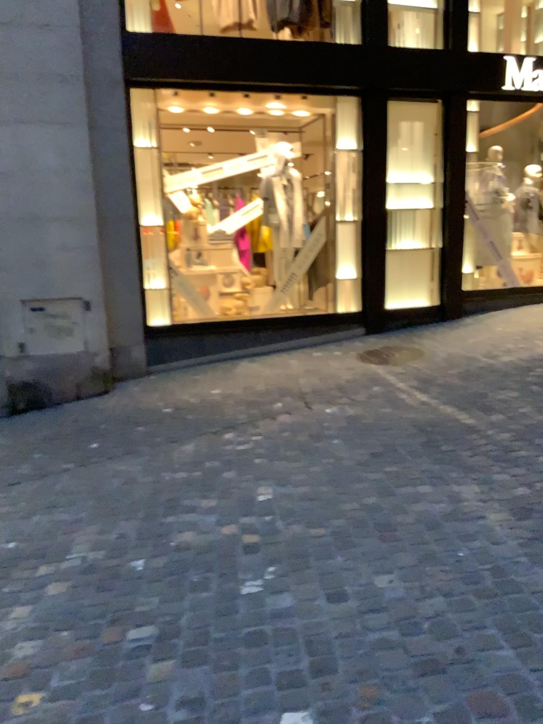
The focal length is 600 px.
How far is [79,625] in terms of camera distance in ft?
7.38

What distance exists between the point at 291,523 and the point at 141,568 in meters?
0.71

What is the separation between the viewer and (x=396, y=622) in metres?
2.01

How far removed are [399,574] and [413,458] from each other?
1.24 meters

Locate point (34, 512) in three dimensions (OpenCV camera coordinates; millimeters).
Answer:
(-1336, 892, 3420)

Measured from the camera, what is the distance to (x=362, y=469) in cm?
340

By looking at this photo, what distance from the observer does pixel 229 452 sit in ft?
13.1

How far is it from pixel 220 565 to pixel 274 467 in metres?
1.14

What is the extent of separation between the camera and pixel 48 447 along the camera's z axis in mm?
4582

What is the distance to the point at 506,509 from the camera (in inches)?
107

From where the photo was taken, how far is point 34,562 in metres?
2.81

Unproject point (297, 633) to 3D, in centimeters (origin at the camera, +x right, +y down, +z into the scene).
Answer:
(9, 93, 202)

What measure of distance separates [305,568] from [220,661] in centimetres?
59

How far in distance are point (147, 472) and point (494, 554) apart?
221cm

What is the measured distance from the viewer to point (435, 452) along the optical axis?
3.51 m

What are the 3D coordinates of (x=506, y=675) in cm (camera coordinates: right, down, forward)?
(67, 91, 172)

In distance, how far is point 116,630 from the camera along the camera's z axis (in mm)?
2184
